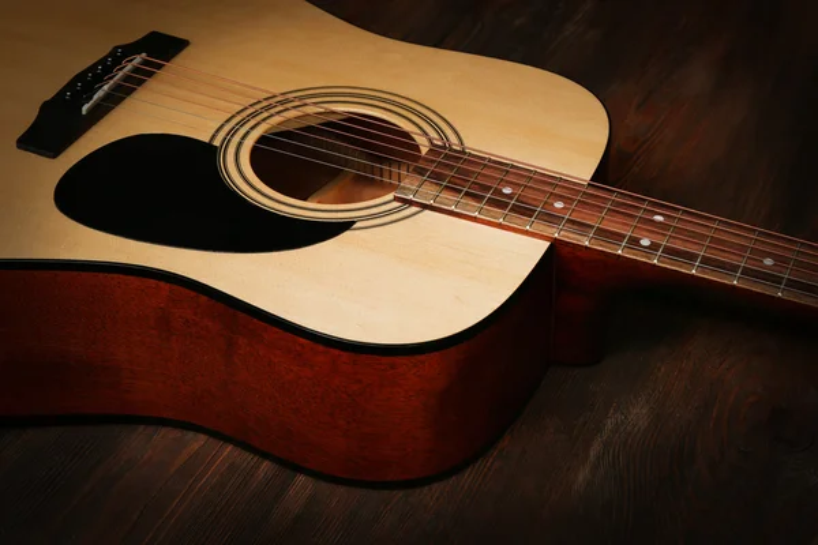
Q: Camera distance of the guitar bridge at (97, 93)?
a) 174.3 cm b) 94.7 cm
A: b
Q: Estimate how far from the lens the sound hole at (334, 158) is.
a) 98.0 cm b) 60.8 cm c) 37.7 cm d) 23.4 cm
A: a
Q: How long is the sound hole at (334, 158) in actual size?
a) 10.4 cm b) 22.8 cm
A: a
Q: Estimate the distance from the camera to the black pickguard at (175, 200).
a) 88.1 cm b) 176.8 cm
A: a
